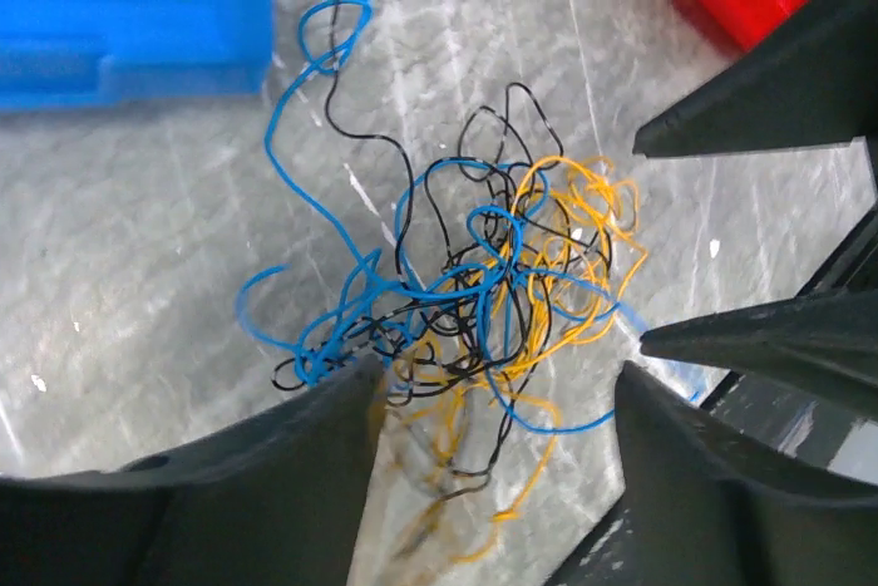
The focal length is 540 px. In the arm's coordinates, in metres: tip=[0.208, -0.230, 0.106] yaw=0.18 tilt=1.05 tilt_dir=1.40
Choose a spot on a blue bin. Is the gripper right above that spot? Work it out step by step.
Blue bin: at (85, 53)
Going straight down, the gripper lands at: (391, 357)
Offset right in the image ≈ -0.100 m
Offset up in the image ≈ 0.076 m
Image right, in the arm's axes = (cos(yaw), sin(yaw)) = (cos(0.18), sin(0.18)) = (0.984, 0.179)
Image up, in the arm's axes = (-sin(yaw), cos(yaw)) = (-0.179, 0.984)
Move = offset right · image right + offset up · image up = -0.100 · (0.984, 0.179) + 0.076 · (-0.179, 0.984) = (-0.112, 0.057) m
Goal = tip + move = (0.208, -0.230) + (-0.112, 0.057) = (0.096, -0.173) m
Length of the move = √((-0.112)² + 0.057²) = 0.126 m
Lined up (within 0.02 m)? 0.126 ≥ 0.02, so no
